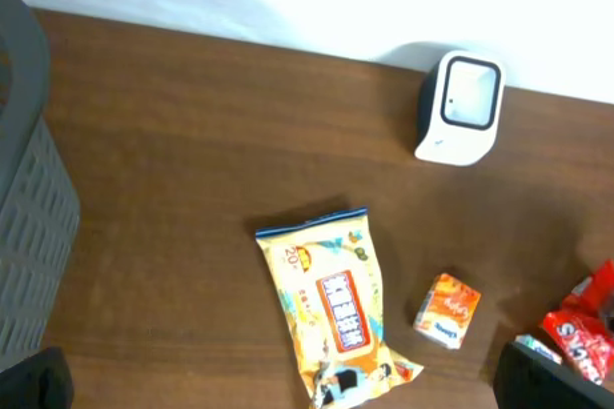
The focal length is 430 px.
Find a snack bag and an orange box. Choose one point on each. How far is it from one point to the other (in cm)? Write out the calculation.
Snack bag: pixel (318, 251), depth ≈ 50.0 cm
Orange box: pixel (442, 320), depth ≈ 51.4 cm
Offset in the image plane ≈ 17.1 cm
Depth offset = 51.4 - 50.0 = 1.4 cm
Straight-line distance = sqrt(offset in the image plane^2 + depth offset^2) = sqrt(17.1^2 + 1.4^2) = 17.2 cm
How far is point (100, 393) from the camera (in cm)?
45.2
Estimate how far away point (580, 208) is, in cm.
61.8
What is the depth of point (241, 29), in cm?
58.2
